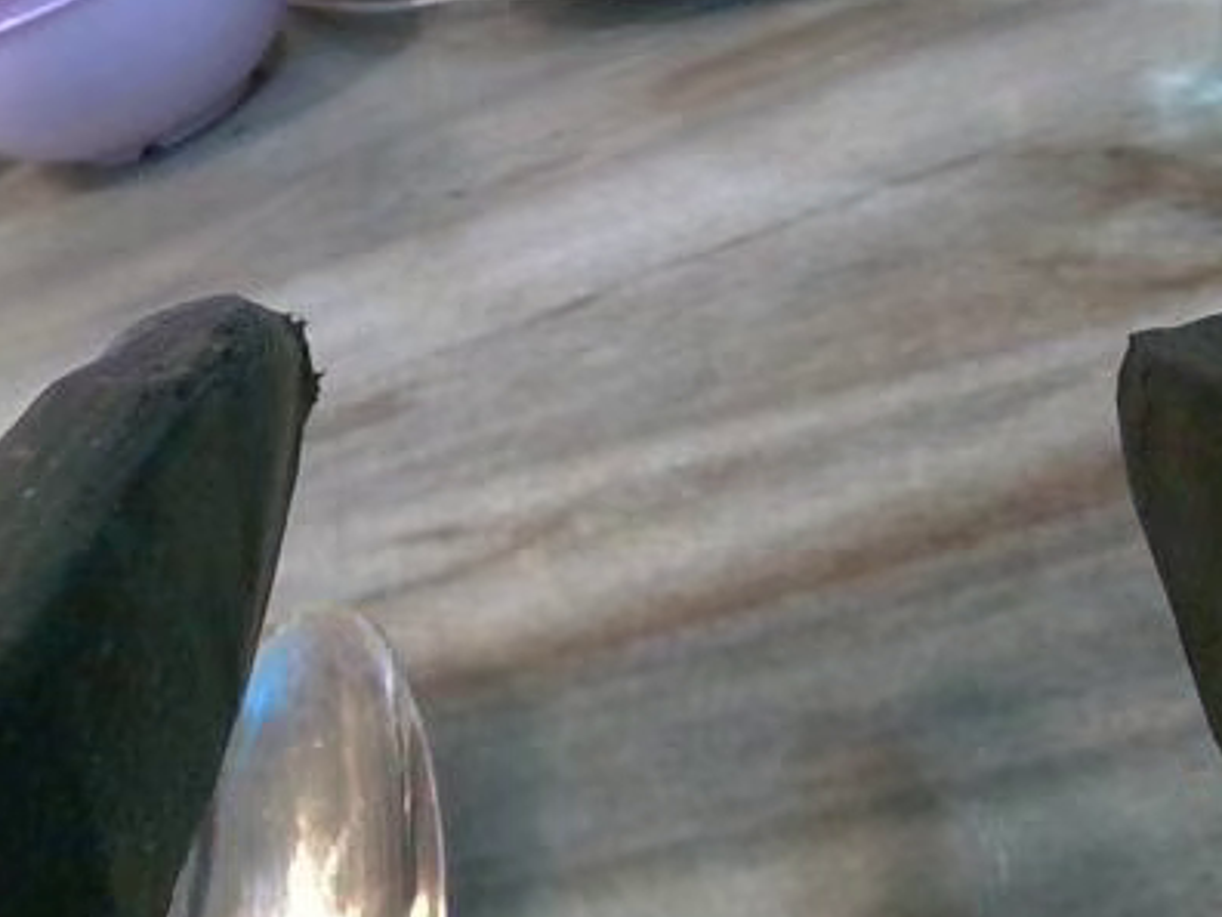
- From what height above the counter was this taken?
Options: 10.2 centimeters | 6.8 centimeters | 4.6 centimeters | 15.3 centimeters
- 15.3 centimeters
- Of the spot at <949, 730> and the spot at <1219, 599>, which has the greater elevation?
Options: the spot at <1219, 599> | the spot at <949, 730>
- the spot at <1219, 599>
